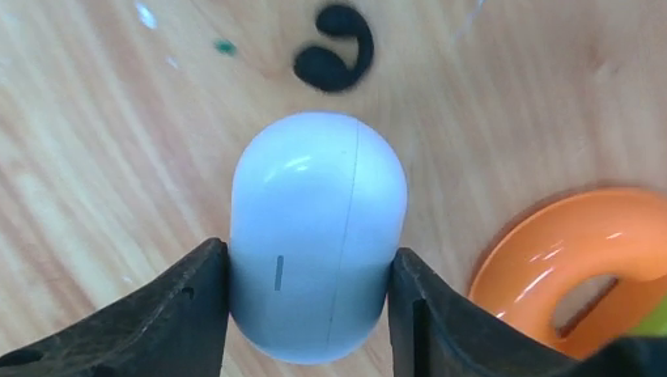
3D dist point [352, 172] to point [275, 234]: 2.2 centimetres
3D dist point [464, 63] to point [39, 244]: 15.5 centimetres
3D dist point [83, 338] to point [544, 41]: 15.5 centimetres
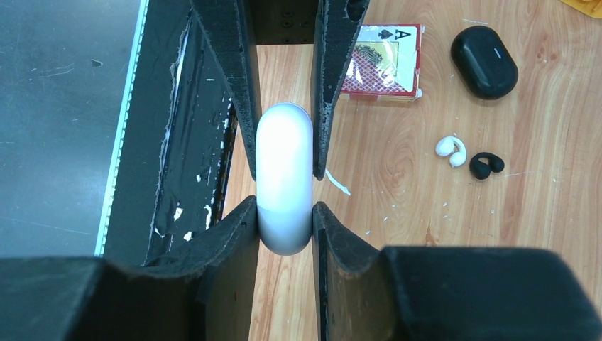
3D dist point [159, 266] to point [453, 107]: 28.2 centimetres
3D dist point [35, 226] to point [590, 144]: 57.0 centimetres
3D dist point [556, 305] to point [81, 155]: 41.8 centimetres
